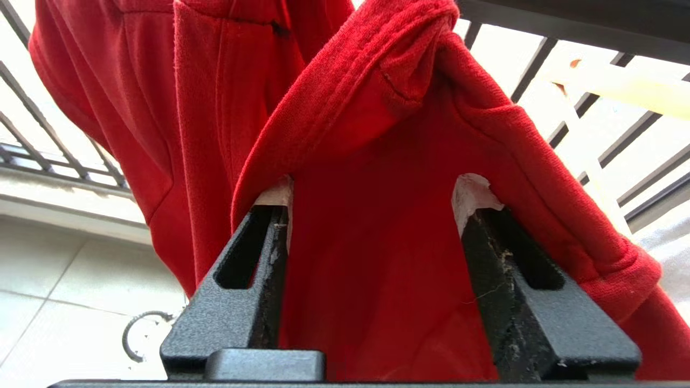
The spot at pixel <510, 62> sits 626 mm from the camera.
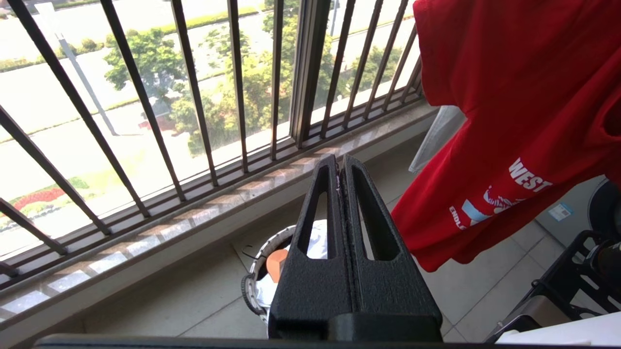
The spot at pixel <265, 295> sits 1000 mm from the camera.
